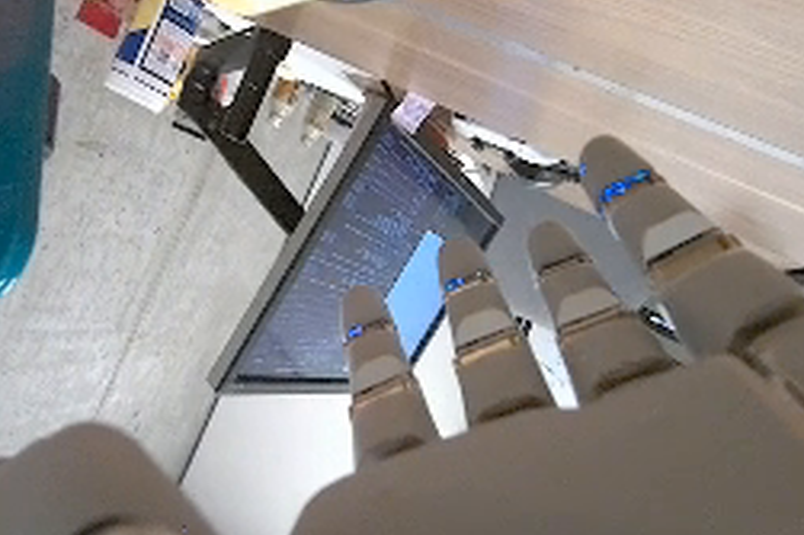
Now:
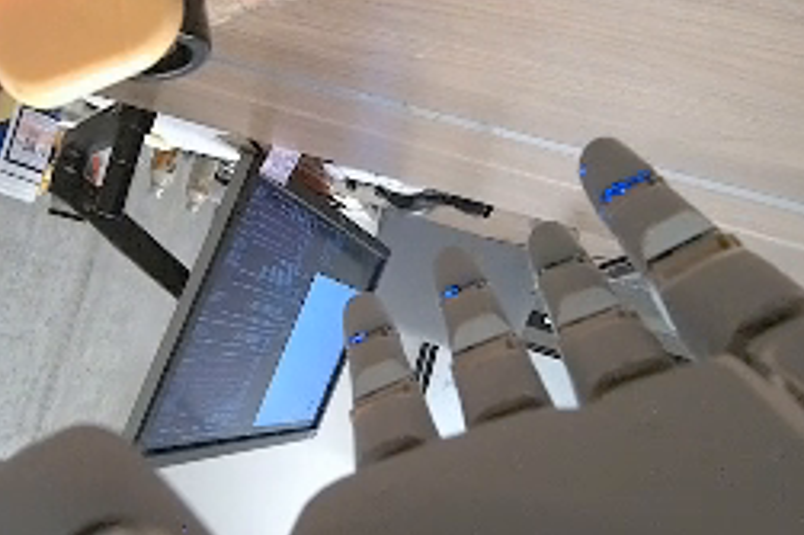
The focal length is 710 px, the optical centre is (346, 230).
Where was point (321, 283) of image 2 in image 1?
[430, 240]
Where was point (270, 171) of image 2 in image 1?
[401, 118]
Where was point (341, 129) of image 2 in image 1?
[488, 85]
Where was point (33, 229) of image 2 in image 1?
[155, 138]
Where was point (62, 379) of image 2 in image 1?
[162, 287]
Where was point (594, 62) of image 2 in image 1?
out of view
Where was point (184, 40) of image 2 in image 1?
out of view
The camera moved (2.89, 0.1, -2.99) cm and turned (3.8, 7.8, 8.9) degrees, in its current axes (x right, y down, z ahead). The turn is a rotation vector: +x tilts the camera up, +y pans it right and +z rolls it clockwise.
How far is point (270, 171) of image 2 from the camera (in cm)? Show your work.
Same point in image 1: (401, 118)
Lens distortion: small, but non-square pixels can throw off triangulation
Depth by eye ≈ 86.7 cm
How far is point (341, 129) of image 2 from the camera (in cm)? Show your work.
Same point in image 1: (488, 85)
Lens distortion: small, but non-square pixels can throw off triangulation
Depth by eye ≈ 64.0 cm
